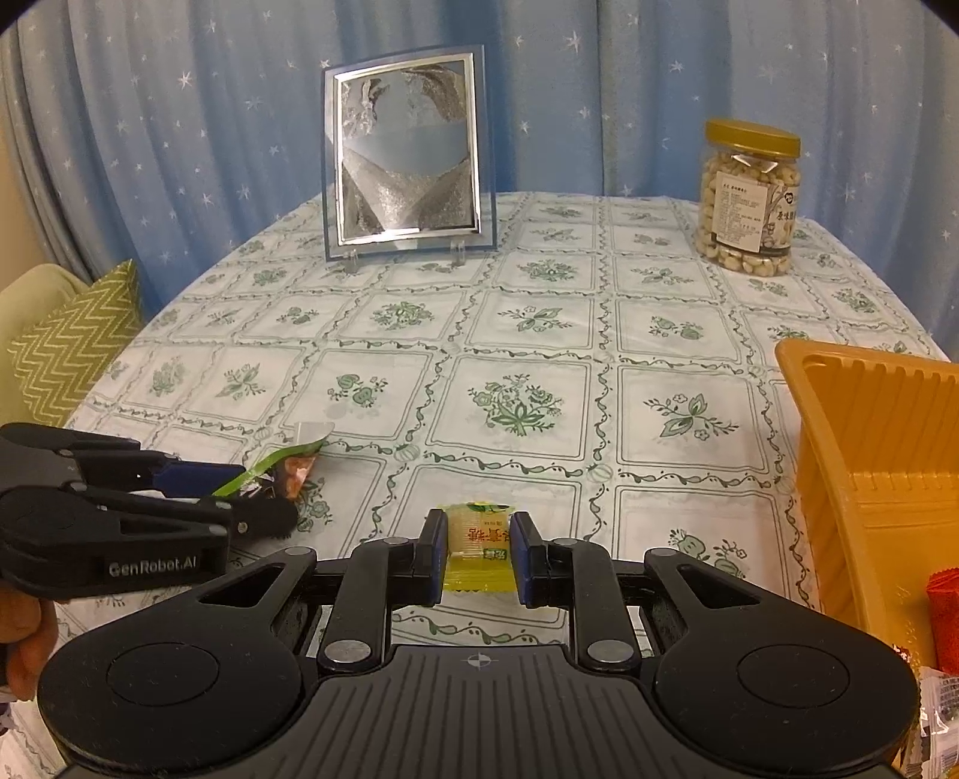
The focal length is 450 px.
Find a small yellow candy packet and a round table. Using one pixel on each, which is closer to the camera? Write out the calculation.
Small yellow candy packet: at (478, 537), depth ≈ 12.6 cm
Round table: at (540, 336), depth ≈ 29.8 cm
Depths: 12.6 < 29.8
Closer to the camera: small yellow candy packet
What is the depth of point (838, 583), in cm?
11.5
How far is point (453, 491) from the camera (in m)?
0.214
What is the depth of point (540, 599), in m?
0.092
